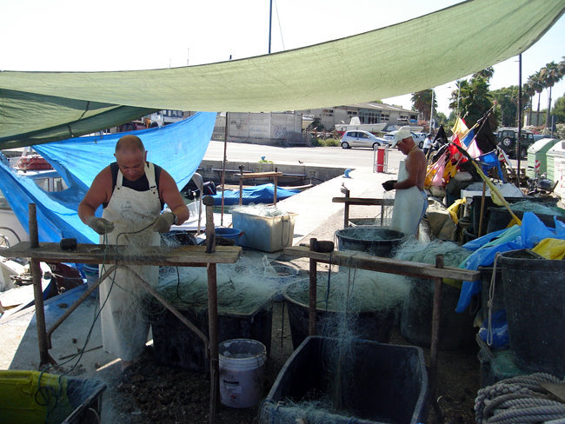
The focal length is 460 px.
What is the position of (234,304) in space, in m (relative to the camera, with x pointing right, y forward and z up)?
(-0.37, 3.56, -0.72)

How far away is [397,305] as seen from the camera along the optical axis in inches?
136

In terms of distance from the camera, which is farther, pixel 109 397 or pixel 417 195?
pixel 417 195

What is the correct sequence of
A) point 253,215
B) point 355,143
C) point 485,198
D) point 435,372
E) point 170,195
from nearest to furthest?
point 435,372, point 170,195, point 485,198, point 253,215, point 355,143

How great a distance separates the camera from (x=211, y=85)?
3699 mm

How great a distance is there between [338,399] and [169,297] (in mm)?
1508

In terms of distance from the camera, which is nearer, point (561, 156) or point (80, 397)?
point (80, 397)

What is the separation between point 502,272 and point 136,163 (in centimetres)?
242

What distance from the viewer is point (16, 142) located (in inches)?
199

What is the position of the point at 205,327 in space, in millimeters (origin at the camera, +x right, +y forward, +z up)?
(-573, 3418, -858)

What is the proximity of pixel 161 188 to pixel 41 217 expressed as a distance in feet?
9.38

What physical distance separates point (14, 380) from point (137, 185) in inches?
56.7

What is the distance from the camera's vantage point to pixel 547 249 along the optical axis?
264 cm

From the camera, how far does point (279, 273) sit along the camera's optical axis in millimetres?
5406

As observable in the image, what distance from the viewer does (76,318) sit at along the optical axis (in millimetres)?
4551

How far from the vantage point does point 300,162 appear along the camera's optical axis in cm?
2006

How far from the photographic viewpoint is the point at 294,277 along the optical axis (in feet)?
15.7

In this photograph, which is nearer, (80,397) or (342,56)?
(80,397)

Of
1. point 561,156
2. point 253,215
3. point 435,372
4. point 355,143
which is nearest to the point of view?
point 435,372

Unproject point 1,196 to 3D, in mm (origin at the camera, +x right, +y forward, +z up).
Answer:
(-5250, 8562, 284)

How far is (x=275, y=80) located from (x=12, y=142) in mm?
3239

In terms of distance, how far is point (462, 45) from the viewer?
122 inches

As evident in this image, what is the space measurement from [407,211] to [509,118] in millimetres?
82741
